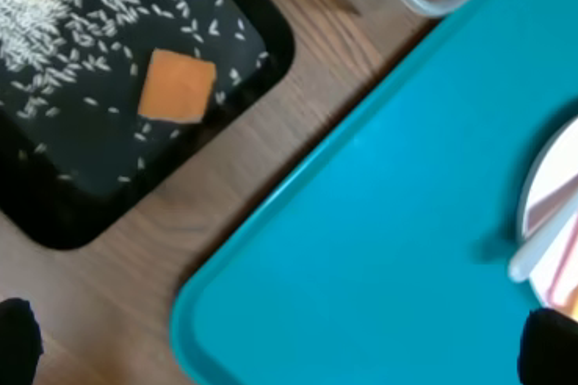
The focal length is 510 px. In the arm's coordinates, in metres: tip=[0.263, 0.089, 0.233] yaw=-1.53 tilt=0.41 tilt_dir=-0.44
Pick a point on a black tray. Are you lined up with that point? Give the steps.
Black tray: pixel (61, 205)
Spot straight below the gripper: (207, 164)
Gap right in the picture ≈ -0.089 m
Gap up in the picture ≈ -0.023 m
Picture right, in the arm's axes = (cos(yaw), sin(yaw)) = (cos(-1.53), sin(-1.53)) = (0.041, -0.999)
Picture up, in the arm's axes = (-sin(yaw), cos(yaw)) = (0.999, 0.041)
Move = gap right × picture right + gap up × picture up = -0.089 × (0.041, -0.999) + (-0.023) × (0.999, 0.041) = (-0.027, 0.088) m
Goal = tip + move = (0.263, 0.089) + (-0.027, 0.088) = (0.236, 0.177) m
Length of the move = √((-0.027)² + 0.088²) = 0.092 m
Lined up (within 0.02 m)? 0.092 ≥ 0.02, so no
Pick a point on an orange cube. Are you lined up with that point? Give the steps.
Orange cube: pixel (179, 74)
Spot straight below the gripper: (207, 164)
Gap right in the picture ≈ -0.017 m
Gap up in the picture ≈ 0.056 m
Picture right, in the arm's axes = (cos(yaw), sin(yaw)) = (cos(-1.53), sin(-1.53)) = (0.041, -0.999)
Picture up, in the arm's axes = (-sin(yaw), cos(yaw)) = (0.999, 0.041)
Move = gap right × picture right + gap up × picture up = -0.017 × (0.041, -0.999) + 0.056 × (0.999, 0.041) = (0.055, 0.019) m
Goal = tip + move = (0.263, 0.089) + (0.055, 0.019) = (0.318, 0.108) m
Length of the move = √(0.055² + 0.019²) = 0.058 m
Lined up (within 0.02 m)? 0.058 ≥ 0.02, so no
